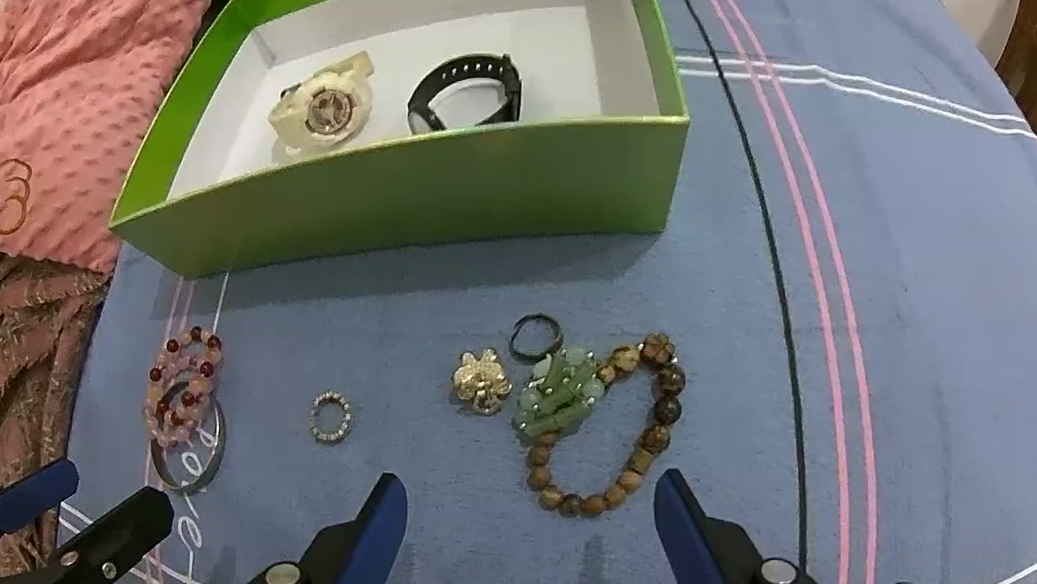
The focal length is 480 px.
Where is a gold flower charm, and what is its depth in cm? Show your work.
Pixel: (479, 380)
Edges: (466, 351), (495, 413)
Size in pixels = sqrt((495 - 466)^2 + (413 - 351)^2) = 68 px
Real size ≈ 2.7 cm
Depth = focal length * real size / size in pixels = 480 * 2.7 / 68 = 19.1 cm
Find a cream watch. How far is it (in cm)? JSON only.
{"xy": [320, 112], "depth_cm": 21.7}
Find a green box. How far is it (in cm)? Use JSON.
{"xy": [213, 196], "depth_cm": 15.8}
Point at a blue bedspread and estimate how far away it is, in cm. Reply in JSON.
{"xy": [869, 275], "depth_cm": 18.5}
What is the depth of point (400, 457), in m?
0.19
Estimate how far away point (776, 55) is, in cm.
23.0
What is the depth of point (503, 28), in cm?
25.5
